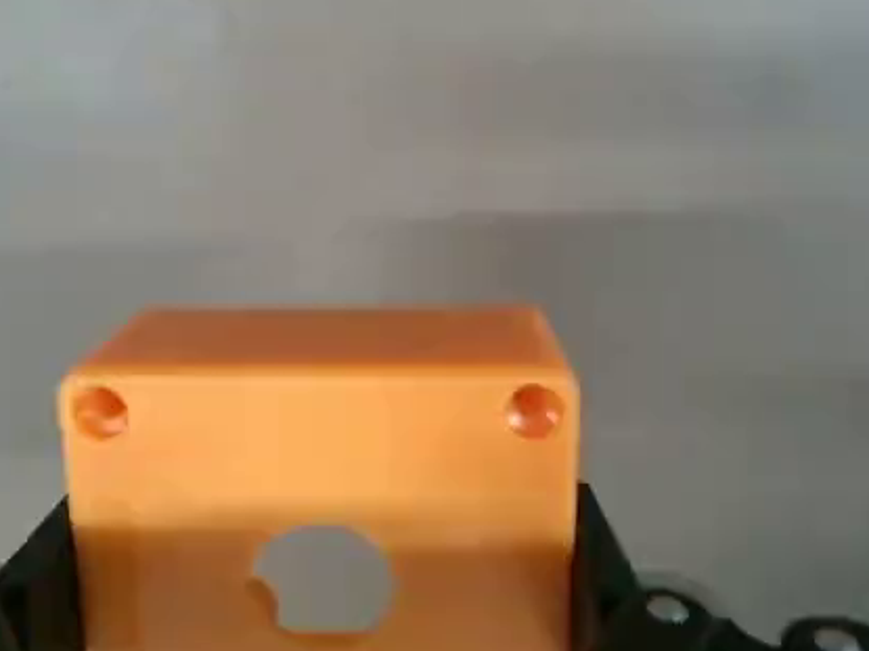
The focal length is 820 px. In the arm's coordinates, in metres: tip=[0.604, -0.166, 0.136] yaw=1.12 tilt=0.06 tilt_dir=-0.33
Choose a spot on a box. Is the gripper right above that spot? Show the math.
Box: pixel (321, 476)
Going straight down, the gripper lands at: (363, 305)
Offset right in the picture: about 0.000 m
Offset up in the picture: about 0.022 m (as if seen from straight overhead; perspective puts the point's pixel below the landing spot)
Picture right, in the arm's axes = (cos(yaw), sin(yaw)) = (cos(1.12), sin(1.12)) = (0.436, 0.900)
Picture up, in the arm's axes = (-sin(yaw), cos(yaw)) = (-0.900, 0.436)
Move = offset right * picture right + offset up * picture up = 0.000 * (0.436, 0.900) + 0.022 * (-0.900, 0.436) = (-0.020, 0.010) m
Goal = tip + move = (0.604, -0.166) + (-0.020, 0.010) = (0.584, -0.156) m
Distance to move = sqrt((-0.020)^2 + 0.010^2) = 0.022 m
Lined up (within 0.02 m)? 0.022 >= 0.02, so no
